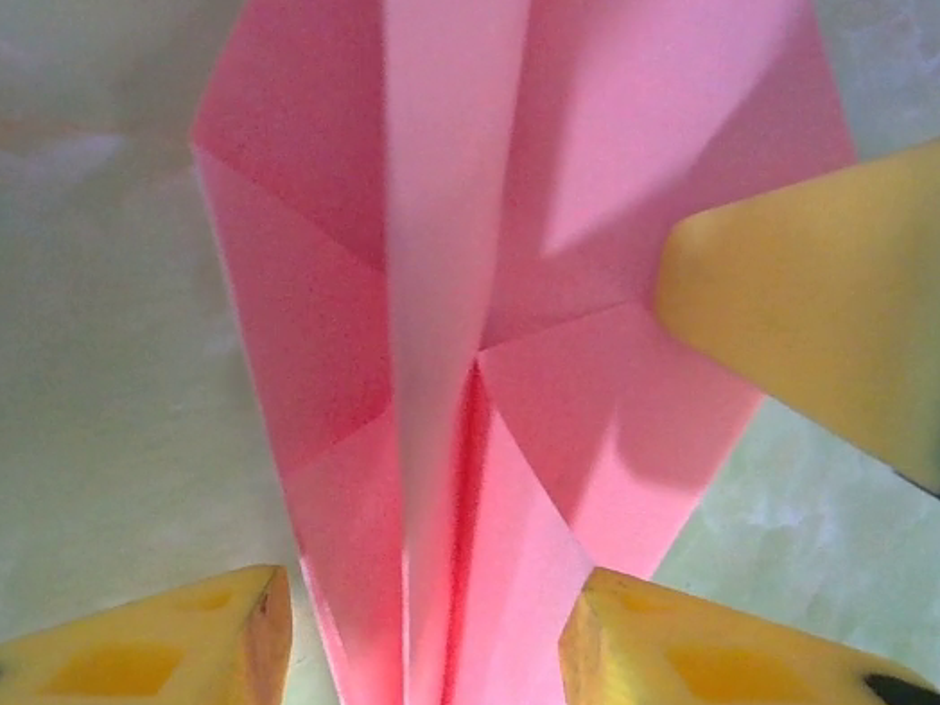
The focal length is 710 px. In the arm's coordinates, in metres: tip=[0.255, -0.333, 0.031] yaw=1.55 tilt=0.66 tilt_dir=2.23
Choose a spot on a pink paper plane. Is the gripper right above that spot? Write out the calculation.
Pink paper plane: pixel (452, 264)
Going straight down, the gripper lands at: (370, 518)
Gap right in the image ≈ 0.014 m
Gap up in the image ≈ 0.039 m
Image right, in the arm's axes = (cos(yaw), sin(yaw)) = (cos(1.55), sin(1.55)) = (0.021, 1.000)
Image up, in the arm's axes = (-sin(yaw), cos(yaw)) = (-1.000, 0.021)
Move = gap right × image right + gap up × image up = 0.014 × (0.021, 1.000) + 0.039 × (-1.000, 0.021) = (-0.039, 0.015) m
Goal = tip + move = (0.255, -0.333) + (-0.039, 0.015) = (0.216, -0.318) m
Length of the move = √((-0.039)² + 0.015²) = 0.042 m
Lined up (within 0.02 m)? 0.042 ≥ 0.02, so no
